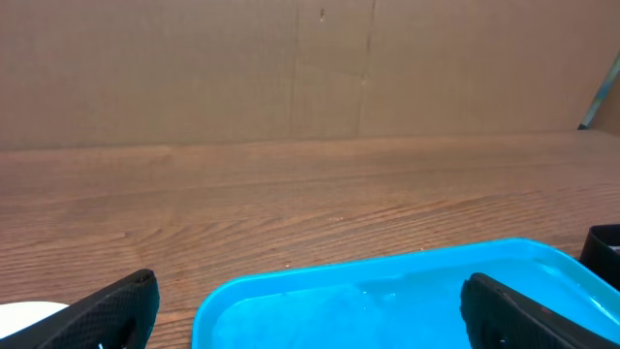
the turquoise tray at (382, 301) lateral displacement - Right 6.9 centimeters
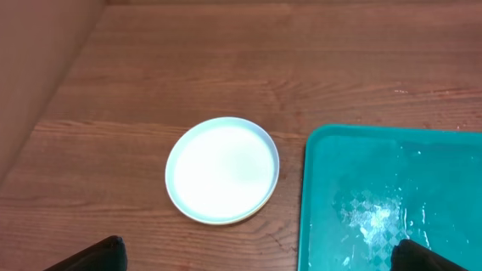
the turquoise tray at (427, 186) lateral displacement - Right 25.9 centimeters
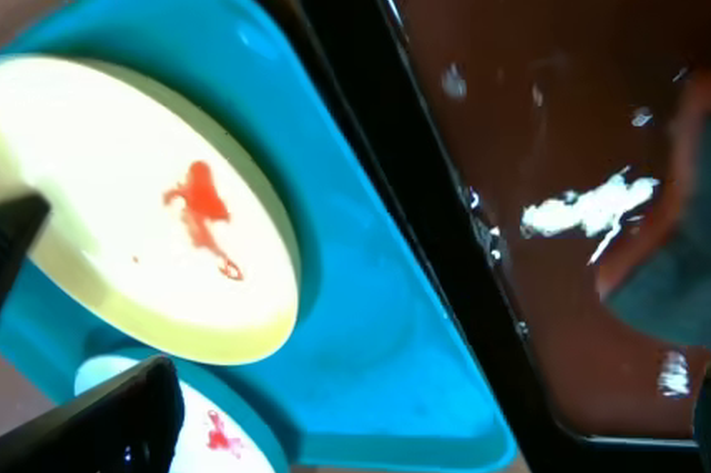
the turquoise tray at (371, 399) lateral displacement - Left 3.9 centimeters
